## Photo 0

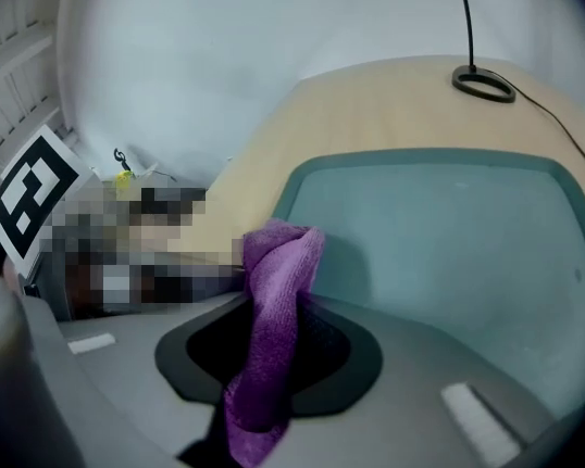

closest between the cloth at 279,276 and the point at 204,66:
the cloth at 279,276
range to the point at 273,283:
99 mm
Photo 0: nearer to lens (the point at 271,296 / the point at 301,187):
the point at 271,296
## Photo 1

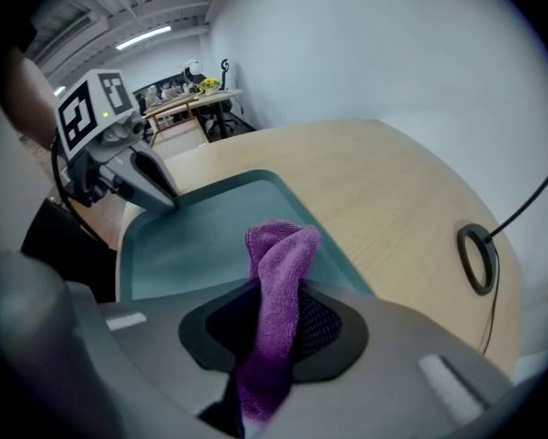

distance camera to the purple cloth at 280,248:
106 mm
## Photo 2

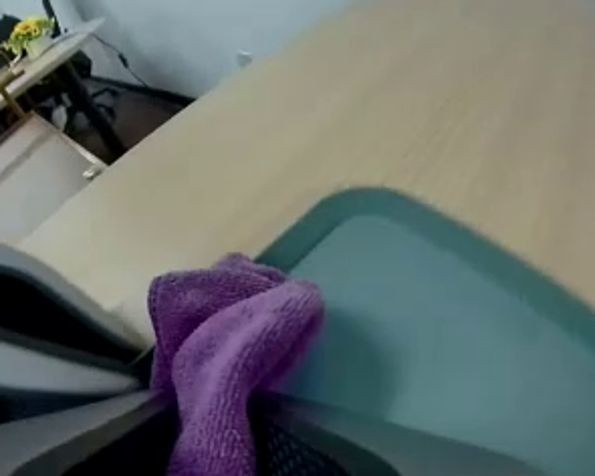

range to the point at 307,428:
73 mm
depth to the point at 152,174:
209 mm
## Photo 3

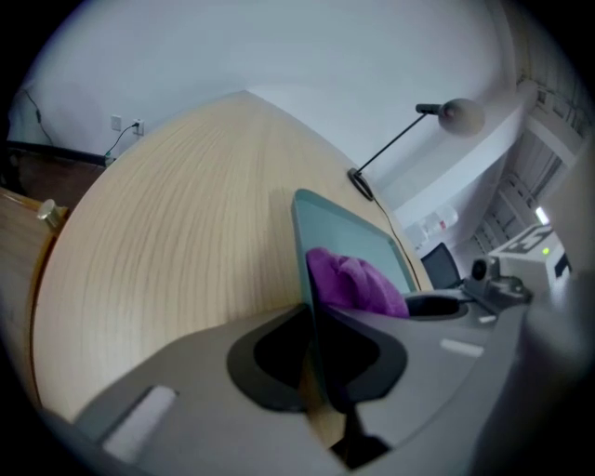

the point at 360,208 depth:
361 mm
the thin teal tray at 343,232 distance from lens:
221 mm
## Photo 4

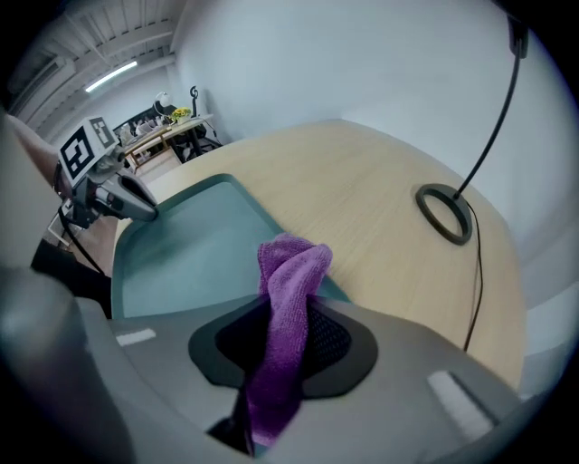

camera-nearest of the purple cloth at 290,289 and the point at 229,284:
the purple cloth at 290,289
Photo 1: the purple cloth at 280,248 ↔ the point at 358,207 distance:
138 mm
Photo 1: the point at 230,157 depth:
257 mm
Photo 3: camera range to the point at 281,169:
216 mm
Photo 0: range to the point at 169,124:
898 mm
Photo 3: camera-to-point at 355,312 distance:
84 mm
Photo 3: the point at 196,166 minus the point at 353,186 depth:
-339 mm
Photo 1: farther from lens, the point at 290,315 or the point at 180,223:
the point at 180,223
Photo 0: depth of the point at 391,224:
128 mm
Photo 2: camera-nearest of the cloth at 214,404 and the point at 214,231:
the cloth at 214,404
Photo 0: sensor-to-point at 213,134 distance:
935 mm
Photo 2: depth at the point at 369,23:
313 mm
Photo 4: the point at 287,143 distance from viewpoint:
343 mm
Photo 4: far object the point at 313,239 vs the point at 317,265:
the point at 313,239
